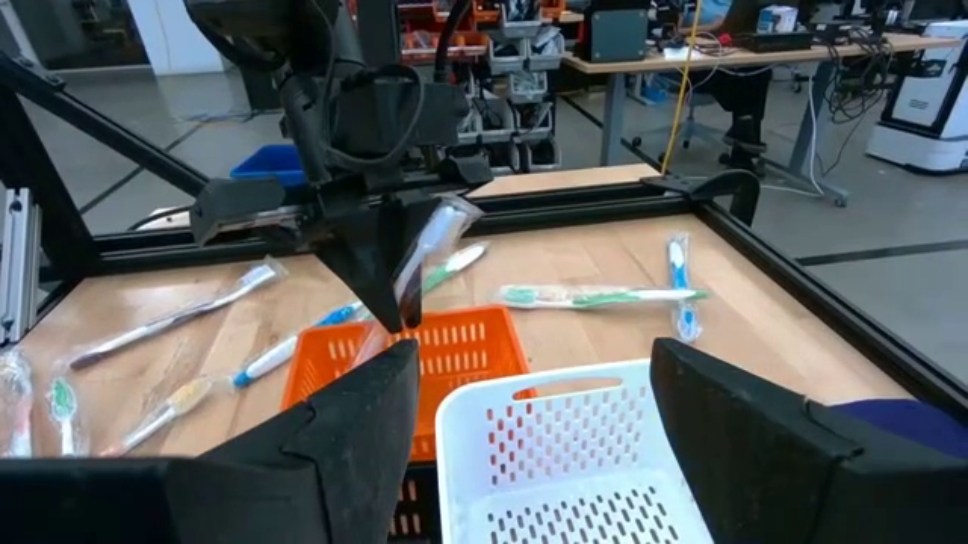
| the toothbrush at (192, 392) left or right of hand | Left |
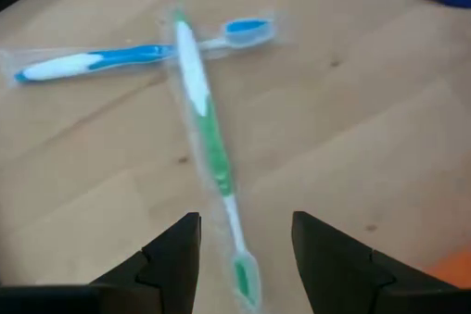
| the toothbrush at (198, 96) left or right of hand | Left |
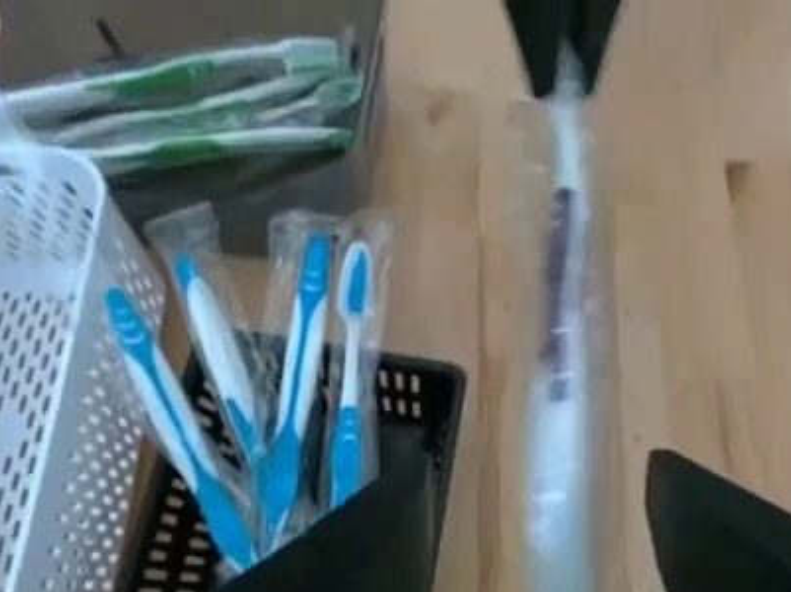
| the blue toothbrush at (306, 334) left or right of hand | Left |
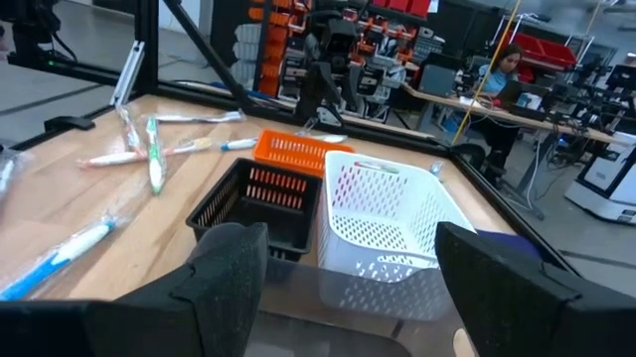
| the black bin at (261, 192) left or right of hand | Left |
